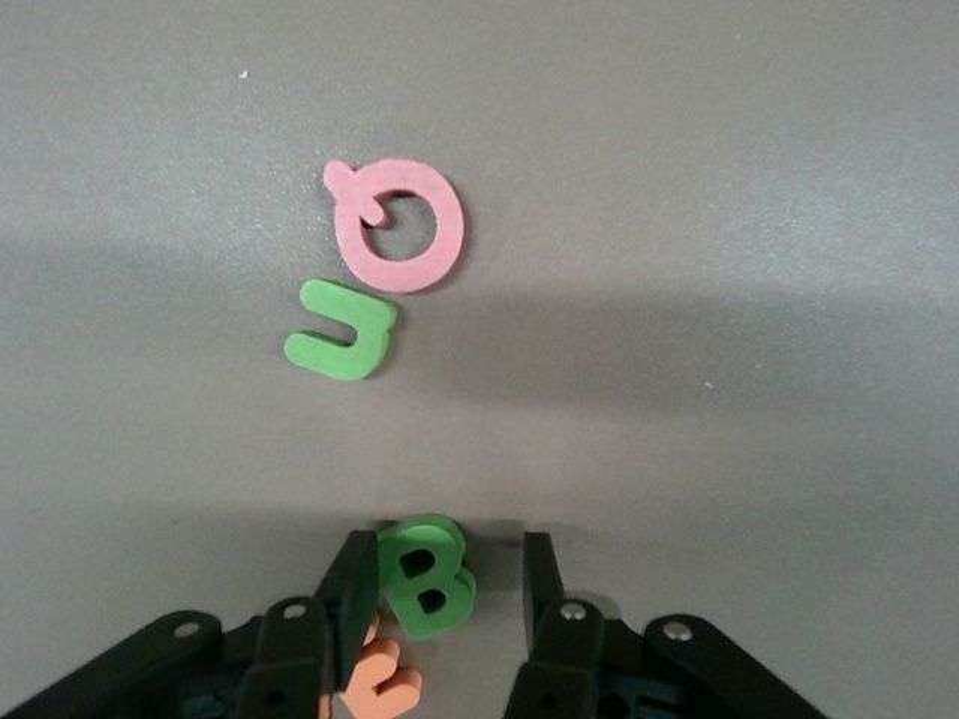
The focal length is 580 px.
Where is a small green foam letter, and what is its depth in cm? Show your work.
Location: (370, 315)
Endpoints: (326, 375), (353, 289)
Apparent span = sqrt((353 - 326)^2 + (375 - 289)^2) = 90 px
Actual span: about 2.3 cm
Distance from the camera = focal length * actual span / apparent span = 580 * 2.3 / 90 = 14.8 cm
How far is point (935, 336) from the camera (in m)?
0.155
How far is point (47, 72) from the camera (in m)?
0.146
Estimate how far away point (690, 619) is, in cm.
11.0
